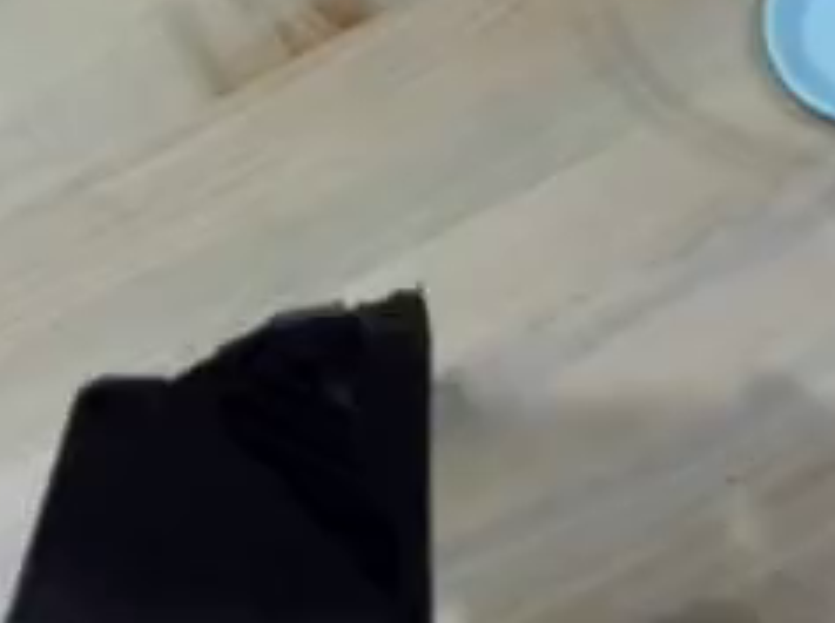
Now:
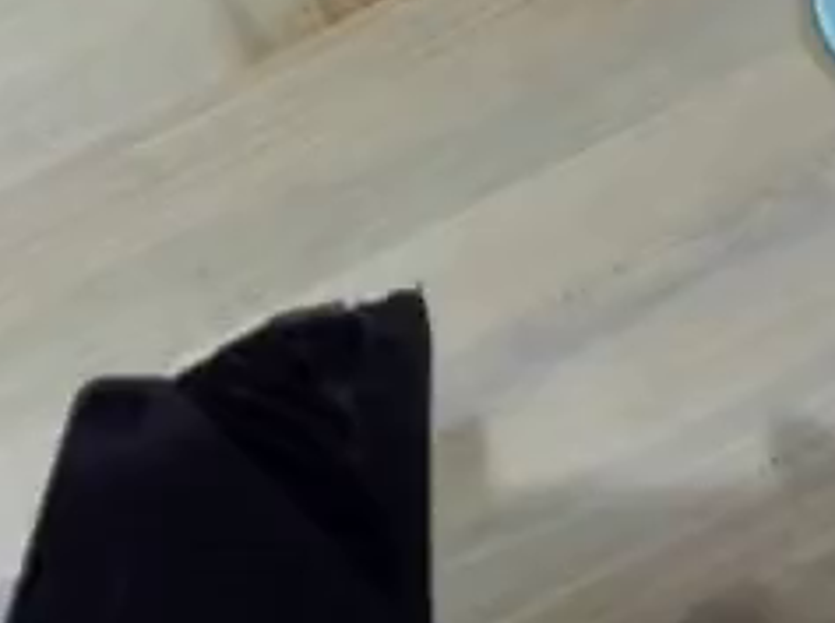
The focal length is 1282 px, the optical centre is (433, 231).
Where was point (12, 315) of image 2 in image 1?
out of view
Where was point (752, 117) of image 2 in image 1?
[706, 145]
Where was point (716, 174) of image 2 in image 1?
[672, 201]
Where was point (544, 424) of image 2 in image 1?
[510, 448]
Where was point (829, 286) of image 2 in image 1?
[780, 309]
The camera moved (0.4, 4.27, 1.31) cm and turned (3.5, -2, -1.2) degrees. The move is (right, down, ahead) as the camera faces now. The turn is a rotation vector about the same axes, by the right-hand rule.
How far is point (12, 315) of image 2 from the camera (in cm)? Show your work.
Match in image 1: out of view, so can't triangulate
Depth: about 48.6 cm
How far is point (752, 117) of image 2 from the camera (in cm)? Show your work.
Match in image 1: (706, 145)
Lens distortion: small
With the camera's turn undone = (706, 145) rotated by (-3.5, 2, 1.2) degrees = (753, 229)
Parallax in y = 229 - 117 = 112 px
Pixels from centre = 229 - 231 = -2 px
Depth = (focal length * move down - pixels from centre * move ahead) / parallax = (1282 * 4.27 - (-2) * 1.31) / 112 = (5474.14 - (-2.62)) / 112 = 5476.76 / 112 = 48.9 cm
